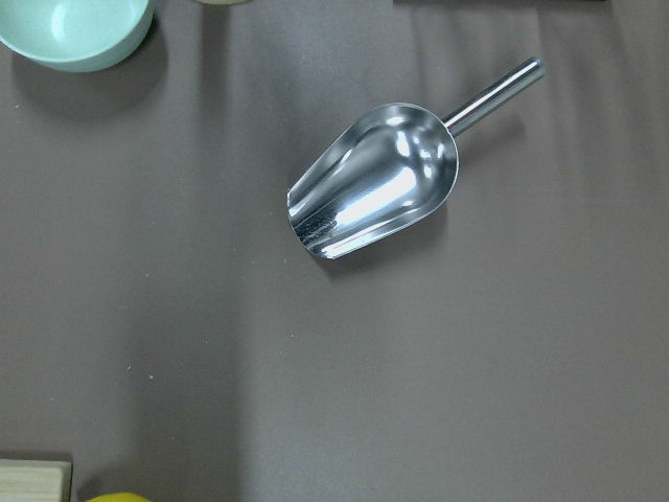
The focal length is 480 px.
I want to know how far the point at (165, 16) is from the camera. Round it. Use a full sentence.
The distance from the camera to the point at (165, 16) is 0.44 metres.
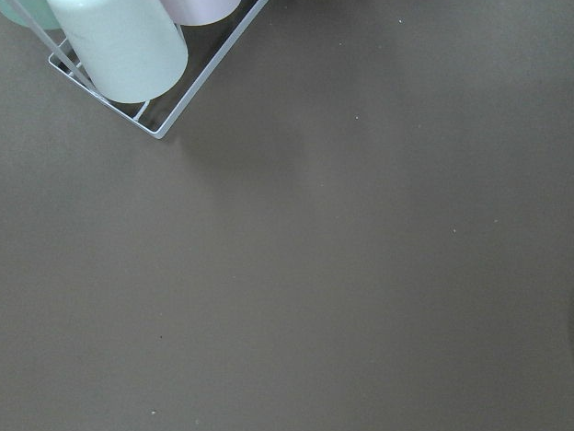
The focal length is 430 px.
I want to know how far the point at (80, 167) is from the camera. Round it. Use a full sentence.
The distance from the camera to the point at (80, 167) is 0.41 metres.
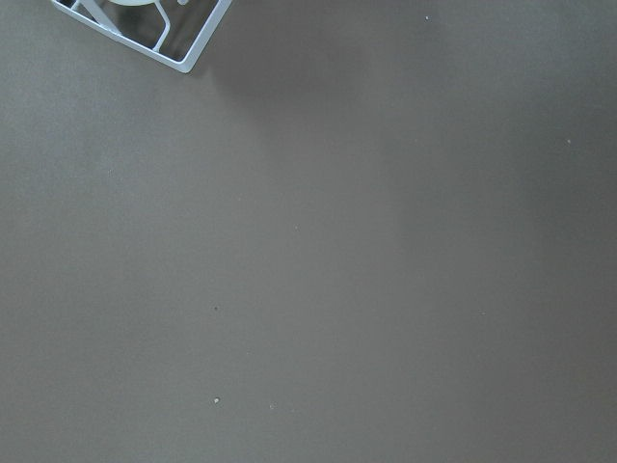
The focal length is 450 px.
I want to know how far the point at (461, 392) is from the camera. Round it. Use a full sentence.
The distance from the camera to the point at (461, 392) is 0.30 metres.
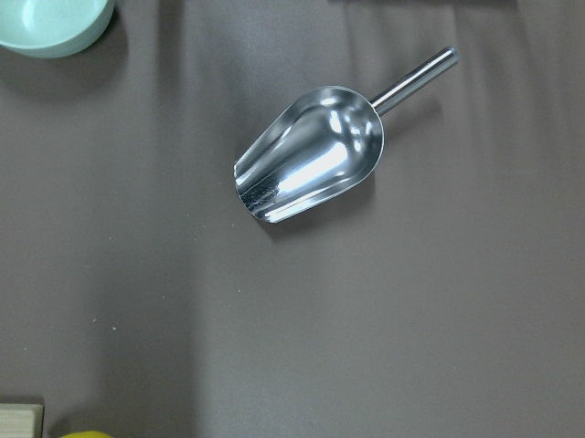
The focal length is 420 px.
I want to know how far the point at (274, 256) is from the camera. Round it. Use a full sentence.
The distance from the camera to the point at (274, 256) is 0.40 metres.
